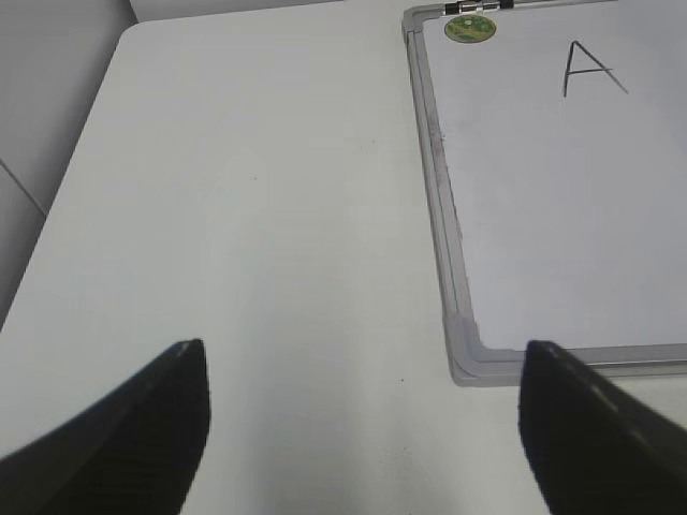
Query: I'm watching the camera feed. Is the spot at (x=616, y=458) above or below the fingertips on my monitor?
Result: below
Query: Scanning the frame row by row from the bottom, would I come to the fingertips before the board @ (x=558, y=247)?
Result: yes
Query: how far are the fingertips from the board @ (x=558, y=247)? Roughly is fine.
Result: 33 cm
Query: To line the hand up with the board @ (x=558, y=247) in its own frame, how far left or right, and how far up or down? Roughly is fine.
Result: right: 16 cm, down: 7 cm
